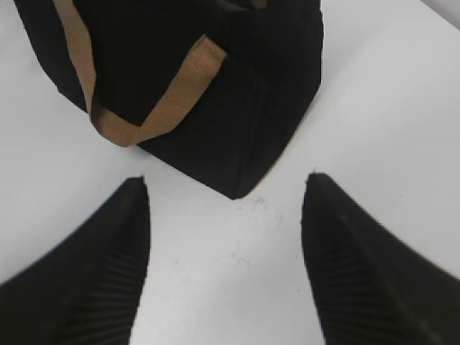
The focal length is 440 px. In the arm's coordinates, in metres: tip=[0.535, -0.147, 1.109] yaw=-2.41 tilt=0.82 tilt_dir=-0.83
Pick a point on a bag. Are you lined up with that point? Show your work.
Bag: pixel (150, 28)
Going straight down, the gripper lands at: (227, 278)
Error right in the image: about -0.056 m
Error up in the image: about 0.166 m
Image right, in the arm's axes = (cos(yaw), sin(yaw)) = (cos(-2.41), sin(-2.41)) = (-0.744, -0.668)
Image up, in the arm's axes = (-sin(yaw), cos(yaw)) = (0.668, -0.744)
Move = error right * image right + error up * image up = -0.056 * (-0.744, -0.668) + 0.166 * (0.668, -0.744) = (0.153, -0.086) m
Target = tip + move = (0.535, -0.147) + (0.153, -0.086) = (0.688, -0.233) m
Length of the move = sqrt(0.153^2 + (-0.086)^2) = 0.176 m
Lined up (within 0.02 m)? 0.176 >= 0.02, so no
